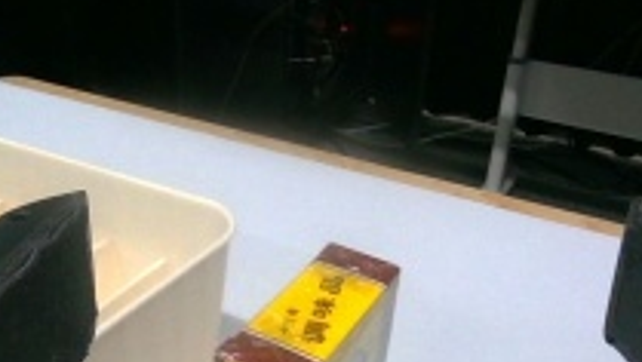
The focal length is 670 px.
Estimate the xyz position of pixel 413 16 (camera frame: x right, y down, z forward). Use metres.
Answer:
(0.240, -0.433, 1.791)

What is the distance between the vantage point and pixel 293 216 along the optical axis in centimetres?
45.1

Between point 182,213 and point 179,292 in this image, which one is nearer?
point 179,292

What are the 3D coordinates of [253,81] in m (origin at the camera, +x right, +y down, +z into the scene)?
(-0.176, -0.256, 1.722)

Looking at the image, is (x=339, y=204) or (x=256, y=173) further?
(x=256, y=173)

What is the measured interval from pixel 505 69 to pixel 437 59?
0.18 meters

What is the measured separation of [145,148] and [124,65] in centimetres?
83.2

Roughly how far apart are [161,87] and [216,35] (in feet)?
0.65

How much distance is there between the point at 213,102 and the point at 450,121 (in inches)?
28.80

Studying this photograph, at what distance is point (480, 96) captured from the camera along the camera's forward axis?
1.89 meters

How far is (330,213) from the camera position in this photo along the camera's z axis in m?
0.46

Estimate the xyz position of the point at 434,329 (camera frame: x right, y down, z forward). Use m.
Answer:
(0.059, 0.079, 0.353)

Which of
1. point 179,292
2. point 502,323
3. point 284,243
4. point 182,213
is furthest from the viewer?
point 284,243

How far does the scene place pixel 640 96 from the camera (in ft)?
5.35

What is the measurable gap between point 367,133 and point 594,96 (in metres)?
0.62

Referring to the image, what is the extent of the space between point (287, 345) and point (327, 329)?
0.038 feet

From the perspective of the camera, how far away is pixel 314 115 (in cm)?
200.6

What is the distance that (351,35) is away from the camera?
6.226 ft

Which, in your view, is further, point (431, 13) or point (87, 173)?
point (431, 13)

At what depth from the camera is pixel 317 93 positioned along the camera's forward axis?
6.512ft

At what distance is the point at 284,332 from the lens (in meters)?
0.16

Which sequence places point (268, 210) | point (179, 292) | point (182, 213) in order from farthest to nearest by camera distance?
1. point (268, 210)
2. point (182, 213)
3. point (179, 292)

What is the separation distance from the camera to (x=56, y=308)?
3.24 inches
